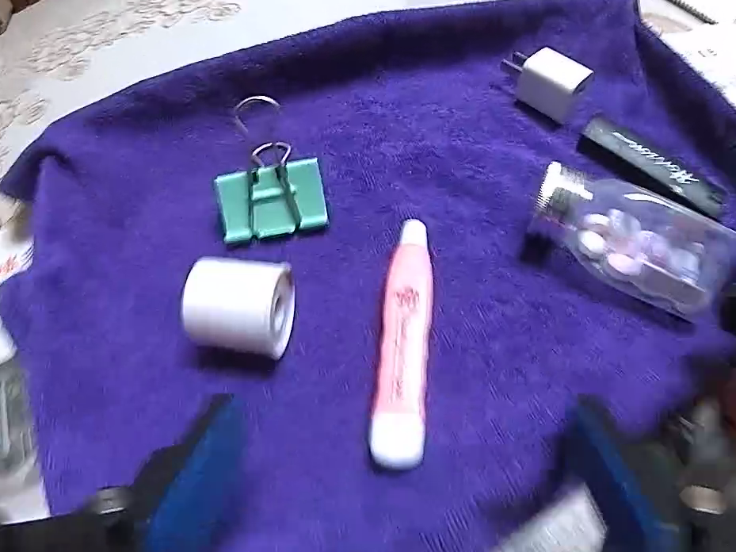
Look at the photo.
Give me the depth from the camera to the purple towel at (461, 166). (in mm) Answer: 207
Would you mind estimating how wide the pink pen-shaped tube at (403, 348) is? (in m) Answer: 0.016
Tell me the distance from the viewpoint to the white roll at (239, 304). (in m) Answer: 0.144
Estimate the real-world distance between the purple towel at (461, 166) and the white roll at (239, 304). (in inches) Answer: 4.5
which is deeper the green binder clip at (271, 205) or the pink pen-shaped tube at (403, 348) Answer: green binder clip
